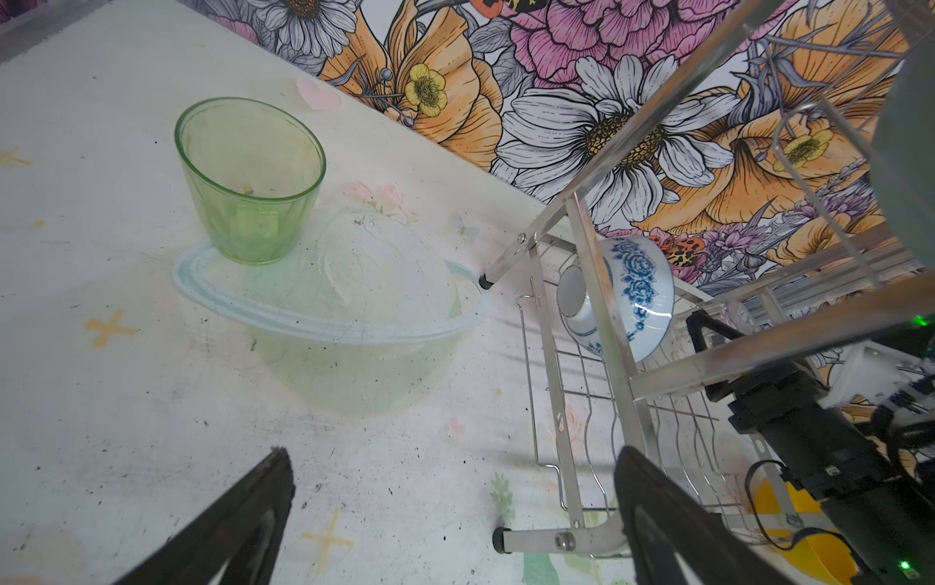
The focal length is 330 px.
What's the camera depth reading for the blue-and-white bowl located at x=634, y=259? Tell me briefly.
Roughly 27.8 centimetres from the viewpoint.

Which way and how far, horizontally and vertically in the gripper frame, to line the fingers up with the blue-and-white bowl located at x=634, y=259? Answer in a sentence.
It's 15.5 centimetres right and 2.1 centimetres down.

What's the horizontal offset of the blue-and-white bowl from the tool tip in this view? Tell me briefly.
15.5 centimetres right, more or less.

